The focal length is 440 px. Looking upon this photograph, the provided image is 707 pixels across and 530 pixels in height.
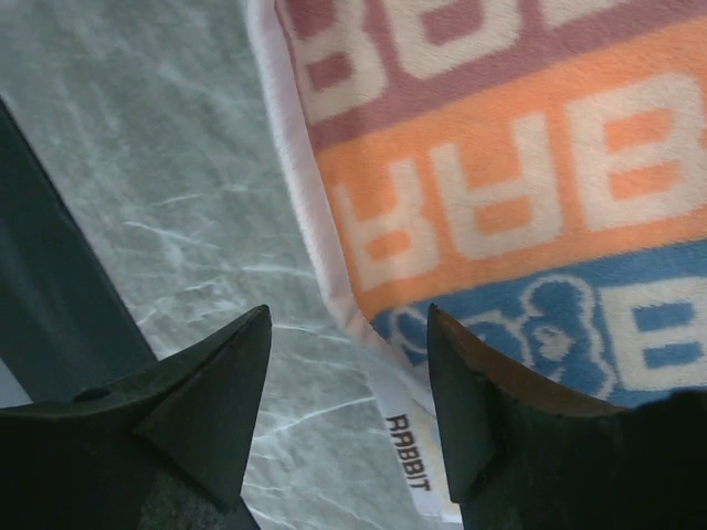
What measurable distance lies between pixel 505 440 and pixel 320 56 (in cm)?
12.8

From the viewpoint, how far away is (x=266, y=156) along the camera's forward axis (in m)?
0.173

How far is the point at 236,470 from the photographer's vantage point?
0.357 feet

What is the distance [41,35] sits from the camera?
0.607ft

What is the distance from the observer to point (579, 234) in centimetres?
13.8

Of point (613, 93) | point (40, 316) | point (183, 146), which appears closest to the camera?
point (613, 93)

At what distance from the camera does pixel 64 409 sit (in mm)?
63

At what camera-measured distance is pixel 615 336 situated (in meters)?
0.147

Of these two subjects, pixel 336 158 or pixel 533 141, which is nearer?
pixel 533 141

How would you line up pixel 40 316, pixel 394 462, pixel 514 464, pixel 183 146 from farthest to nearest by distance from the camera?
pixel 40 316 → pixel 394 462 → pixel 183 146 → pixel 514 464

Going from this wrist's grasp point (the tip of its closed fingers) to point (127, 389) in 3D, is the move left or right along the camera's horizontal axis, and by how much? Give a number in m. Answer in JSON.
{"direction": "left", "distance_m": 0.037}

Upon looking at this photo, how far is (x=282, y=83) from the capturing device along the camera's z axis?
0.161 meters

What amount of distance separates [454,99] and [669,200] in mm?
71

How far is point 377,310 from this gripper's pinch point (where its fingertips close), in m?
0.025

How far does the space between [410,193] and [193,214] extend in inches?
4.04

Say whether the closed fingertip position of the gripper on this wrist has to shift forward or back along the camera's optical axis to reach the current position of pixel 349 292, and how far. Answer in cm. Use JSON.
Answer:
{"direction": "forward", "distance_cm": 3.5}

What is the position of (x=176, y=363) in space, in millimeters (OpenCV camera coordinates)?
(-40, 22, 93)

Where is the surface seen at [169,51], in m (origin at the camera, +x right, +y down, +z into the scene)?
(-0.076, -0.083, 0.170)

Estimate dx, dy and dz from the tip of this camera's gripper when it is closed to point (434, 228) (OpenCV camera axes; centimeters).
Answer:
(3.1, -3.1, 0.3)

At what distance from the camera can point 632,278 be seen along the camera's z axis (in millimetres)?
139

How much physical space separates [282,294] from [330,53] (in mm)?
102

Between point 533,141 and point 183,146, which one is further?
point 183,146

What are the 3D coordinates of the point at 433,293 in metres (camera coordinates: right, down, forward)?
(0.026, 0.011, 0.161)

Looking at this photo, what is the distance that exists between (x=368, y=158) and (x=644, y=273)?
0.319 ft

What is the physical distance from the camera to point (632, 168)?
127 mm

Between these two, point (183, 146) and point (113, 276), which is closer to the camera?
point (183, 146)

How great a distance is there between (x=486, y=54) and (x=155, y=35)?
128mm
